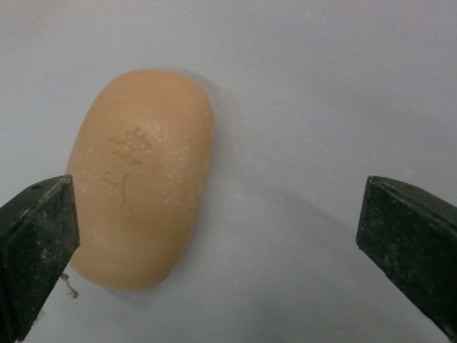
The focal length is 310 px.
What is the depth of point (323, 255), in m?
0.121
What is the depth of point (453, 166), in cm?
11.7
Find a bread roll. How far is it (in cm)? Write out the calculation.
Location: (140, 175)
Opposite edges: (107, 288), (163, 71)
Size in the image = sqrt((163 - 107)**2 + (288 - 71)**2) = 224 px
Physical size ~ 8.7 cm
Distance = focal length * physical size / size in the image = 310 * 8.7 / 224 = 12.0 cm
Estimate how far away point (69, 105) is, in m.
0.157
